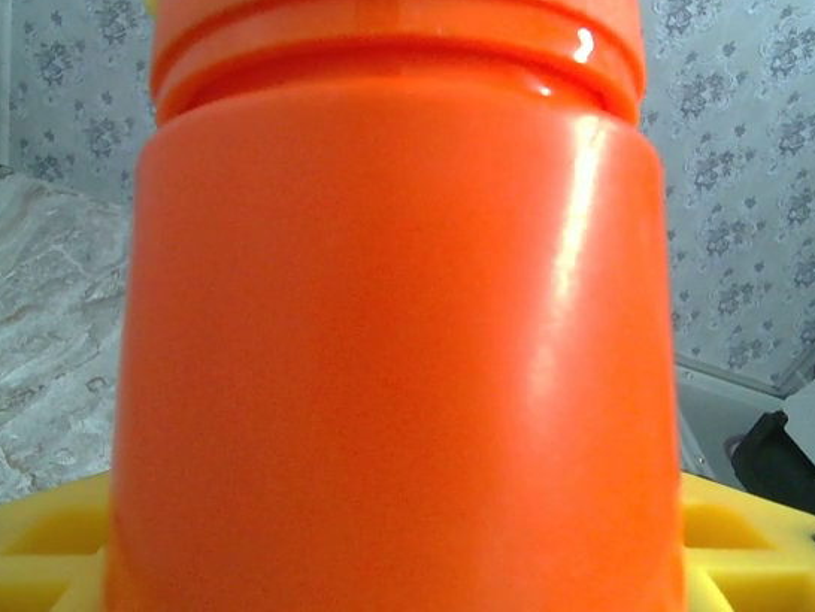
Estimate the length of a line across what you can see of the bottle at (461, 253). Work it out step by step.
Actual size ≈ 5.5 cm
Edges: (130, 253), (666, 253)
Size in pixels = 666 - 130 = 536 px
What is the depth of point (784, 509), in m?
0.065
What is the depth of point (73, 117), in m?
0.638
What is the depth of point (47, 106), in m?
0.634
